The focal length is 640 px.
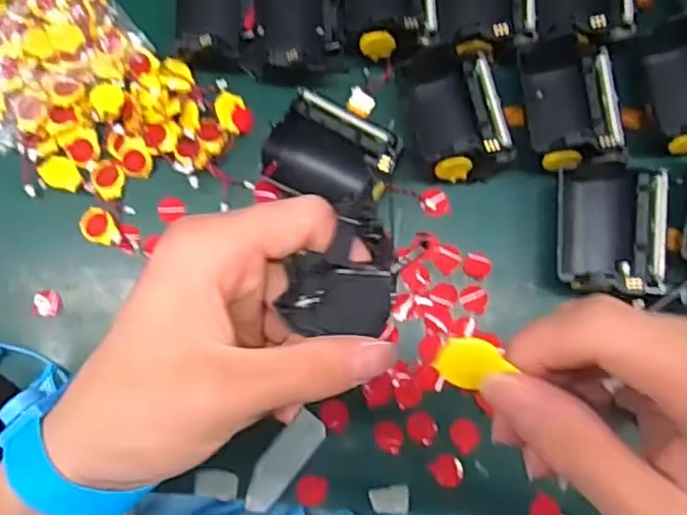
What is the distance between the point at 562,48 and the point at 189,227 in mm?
277

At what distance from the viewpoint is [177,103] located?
37.9 centimetres

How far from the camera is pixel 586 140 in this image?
337 millimetres

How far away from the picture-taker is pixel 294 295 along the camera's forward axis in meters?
0.227

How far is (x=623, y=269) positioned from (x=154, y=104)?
285 millimetres

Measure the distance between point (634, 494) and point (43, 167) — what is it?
0.349 meters

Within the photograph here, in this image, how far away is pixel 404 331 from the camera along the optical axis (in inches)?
14.52

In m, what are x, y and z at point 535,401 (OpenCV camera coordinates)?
(0.057, 0.043, 0.197)

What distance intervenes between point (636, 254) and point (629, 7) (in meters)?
0.138

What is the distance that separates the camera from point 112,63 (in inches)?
15.04

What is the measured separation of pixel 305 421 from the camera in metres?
0.362

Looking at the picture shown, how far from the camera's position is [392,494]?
0.359 metres

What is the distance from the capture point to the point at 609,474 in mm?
190

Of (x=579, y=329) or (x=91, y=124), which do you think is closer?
(x=579, y=329)

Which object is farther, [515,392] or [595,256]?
[595,256]

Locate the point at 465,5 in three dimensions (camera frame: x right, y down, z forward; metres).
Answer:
(0.074, -0.155, 0.396)

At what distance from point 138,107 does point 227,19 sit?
0.076 metres

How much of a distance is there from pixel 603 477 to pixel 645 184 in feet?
0.718

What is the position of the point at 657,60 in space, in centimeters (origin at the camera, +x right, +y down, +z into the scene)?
(18.2, -11.5, 38.4)

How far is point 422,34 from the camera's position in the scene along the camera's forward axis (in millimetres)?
373
